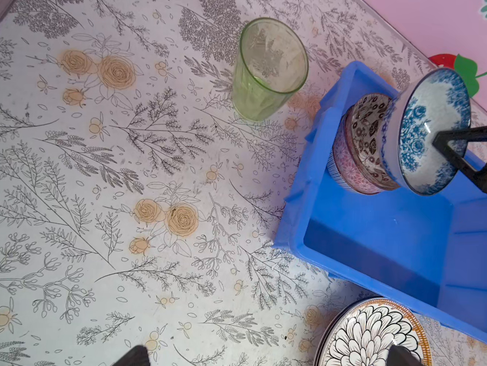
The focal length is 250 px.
is the petal-patterned round plate seen at (376, 324) on the gripper's right side
Write 1 for yes and 0 for no.
1
How far should I advance the hand so its fingertips are level with the petal-patterned round plate seen at (376, 324)? I need it in mm. No need to be exact.
~206 millimeters
